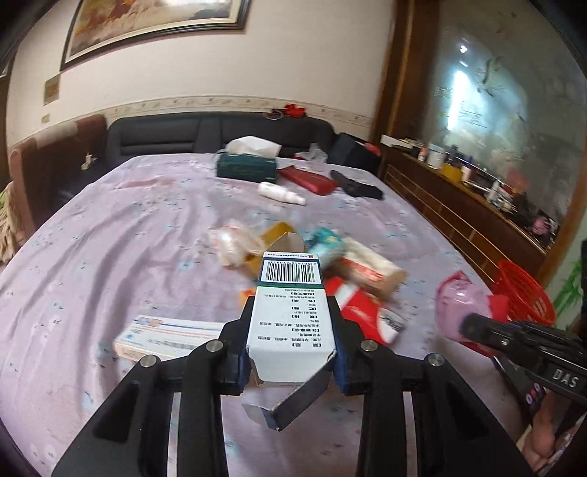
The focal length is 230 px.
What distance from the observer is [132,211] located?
335 millimetres

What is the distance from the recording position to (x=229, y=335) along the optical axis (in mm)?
85

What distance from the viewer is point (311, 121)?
58.94 inches

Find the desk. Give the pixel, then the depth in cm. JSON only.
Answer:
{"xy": [110, 239], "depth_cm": 26.2}

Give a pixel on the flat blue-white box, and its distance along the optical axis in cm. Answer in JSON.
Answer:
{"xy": [169, 337], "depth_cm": 15.0}

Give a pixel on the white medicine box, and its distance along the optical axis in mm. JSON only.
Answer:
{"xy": [290, 316], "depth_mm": 94}

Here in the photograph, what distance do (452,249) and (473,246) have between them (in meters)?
0.44

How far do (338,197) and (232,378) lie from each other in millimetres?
497

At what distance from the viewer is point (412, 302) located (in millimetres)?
265

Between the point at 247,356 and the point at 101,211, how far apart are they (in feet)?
1.44

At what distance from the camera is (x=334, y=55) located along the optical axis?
4.289 feet

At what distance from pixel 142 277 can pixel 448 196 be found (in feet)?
3.38

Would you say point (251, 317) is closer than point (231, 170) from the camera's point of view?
Yes

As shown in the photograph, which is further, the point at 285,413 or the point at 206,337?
the point at 206,337

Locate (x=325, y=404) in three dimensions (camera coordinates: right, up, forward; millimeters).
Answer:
(27, -132, 151)

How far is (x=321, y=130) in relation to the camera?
149.1 centimetres

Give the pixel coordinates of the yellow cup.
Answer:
(277, 230)

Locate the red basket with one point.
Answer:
(525, 294)

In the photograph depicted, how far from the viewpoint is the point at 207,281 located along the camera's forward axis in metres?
0.24

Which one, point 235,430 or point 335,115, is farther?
point 335,115

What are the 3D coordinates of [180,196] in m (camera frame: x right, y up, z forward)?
(-0.222, 0.094, 0.402)

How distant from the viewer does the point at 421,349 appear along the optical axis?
0.672 feet
